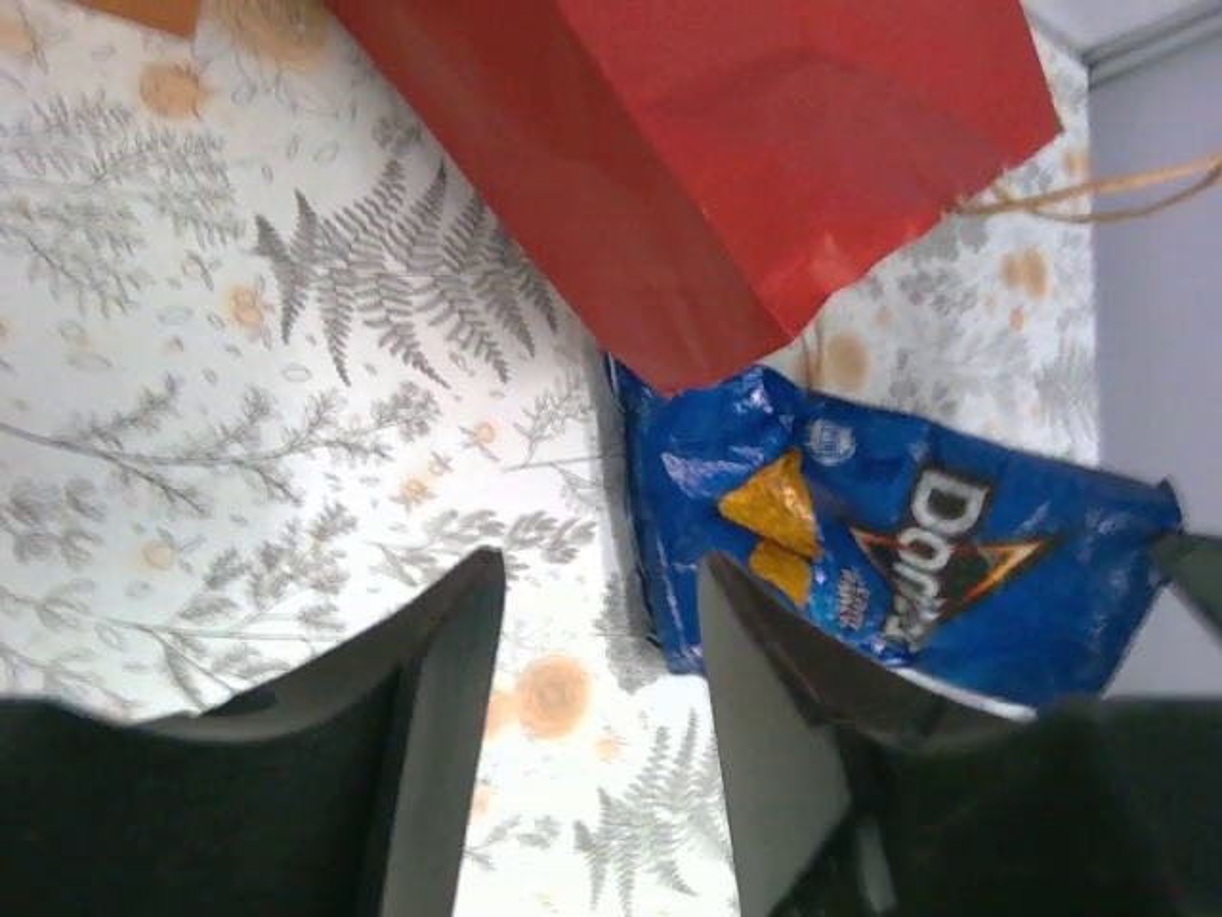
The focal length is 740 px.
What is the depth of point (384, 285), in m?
0.310
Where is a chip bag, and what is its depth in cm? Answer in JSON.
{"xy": [982, 564], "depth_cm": 34.3}
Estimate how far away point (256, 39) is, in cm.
28.4
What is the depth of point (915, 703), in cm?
7.3
